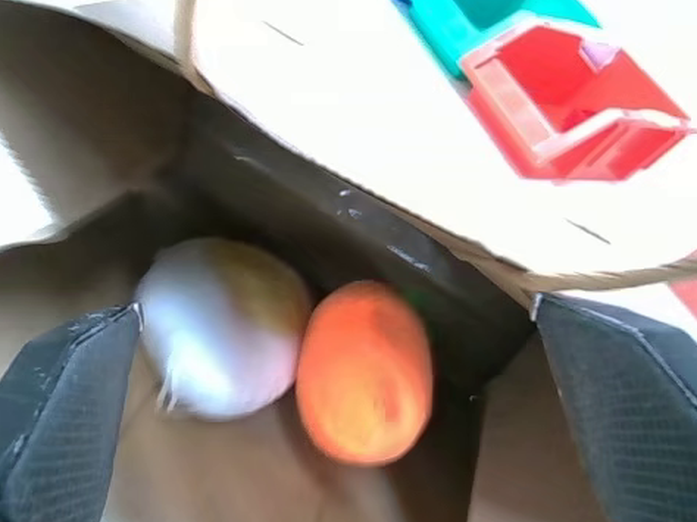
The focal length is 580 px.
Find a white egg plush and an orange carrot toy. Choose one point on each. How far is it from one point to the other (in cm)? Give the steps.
White egg plush: at (230, 280), depth ≈ 21.9 cm
Orange carrot toy: at (365, 366), depth ≈ 20.0 cm
Offset across the image ≈ 5.6 cm
Depth offset = 21.9 - 20.0 = 1.9 cm
Distance = √(offset across the image² + depth offset²) = √(5.6² + 1.9²) = 5.9 cm
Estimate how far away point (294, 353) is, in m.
0.22
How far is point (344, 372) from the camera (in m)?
0.20
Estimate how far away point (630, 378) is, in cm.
7.3
